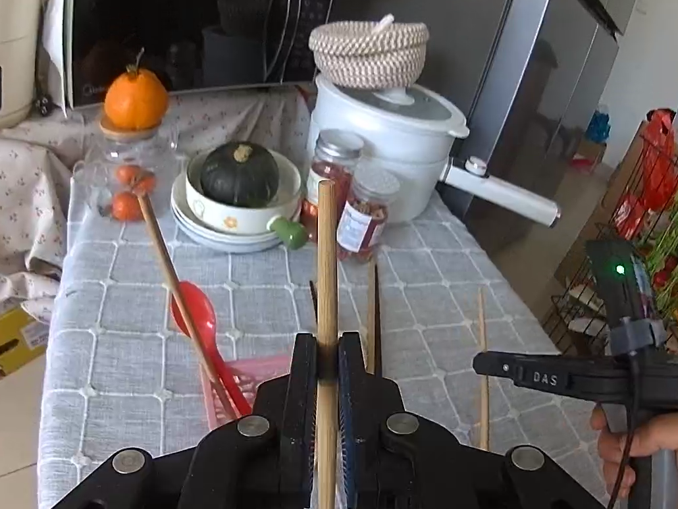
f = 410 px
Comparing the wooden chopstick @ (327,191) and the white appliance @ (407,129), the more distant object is the white appliance.
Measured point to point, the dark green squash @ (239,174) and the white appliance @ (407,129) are 0.225m apart.
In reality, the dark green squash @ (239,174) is 0.098m wide.
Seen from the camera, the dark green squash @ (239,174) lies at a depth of 0.468m.
